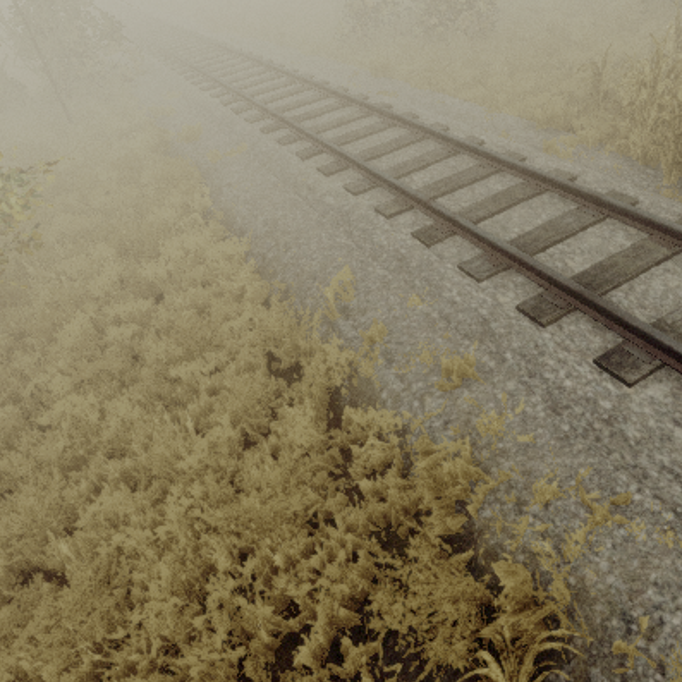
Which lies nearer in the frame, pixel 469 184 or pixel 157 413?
pixel 157 413

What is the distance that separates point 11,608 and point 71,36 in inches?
714

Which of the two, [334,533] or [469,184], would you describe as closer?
[334,533]

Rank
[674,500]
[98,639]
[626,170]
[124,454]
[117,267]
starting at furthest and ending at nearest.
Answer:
[117,267] → [626,170] → [124,454] → [98,639] → [674,500]

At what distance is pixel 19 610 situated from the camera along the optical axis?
16.0ft

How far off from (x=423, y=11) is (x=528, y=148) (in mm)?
9618

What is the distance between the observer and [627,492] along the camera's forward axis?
3.73 meters

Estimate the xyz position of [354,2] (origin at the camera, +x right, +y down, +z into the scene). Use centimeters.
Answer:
(46, -1071, 1676)

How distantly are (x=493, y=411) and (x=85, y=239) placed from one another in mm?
8240

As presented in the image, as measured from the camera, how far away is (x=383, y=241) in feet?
23.6

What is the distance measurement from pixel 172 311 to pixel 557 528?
216 inches

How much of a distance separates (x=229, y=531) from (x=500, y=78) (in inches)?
436

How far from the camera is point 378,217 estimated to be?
7.65 meters

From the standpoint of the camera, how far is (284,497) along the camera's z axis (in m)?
4.62

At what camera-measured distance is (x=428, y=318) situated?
19.6ft

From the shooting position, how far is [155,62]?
65.9 feet

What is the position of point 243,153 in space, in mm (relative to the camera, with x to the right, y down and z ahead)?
(-1956, -3850, 11238)

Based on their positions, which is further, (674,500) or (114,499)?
(114,499)

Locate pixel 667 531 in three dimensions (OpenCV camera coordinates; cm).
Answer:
(219, 127, 356)

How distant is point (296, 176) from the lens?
31.2 ft

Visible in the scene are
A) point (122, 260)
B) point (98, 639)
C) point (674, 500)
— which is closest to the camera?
point (674, 500)

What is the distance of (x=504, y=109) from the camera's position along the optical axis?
10.3m

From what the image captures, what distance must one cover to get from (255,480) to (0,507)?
2.66 meters
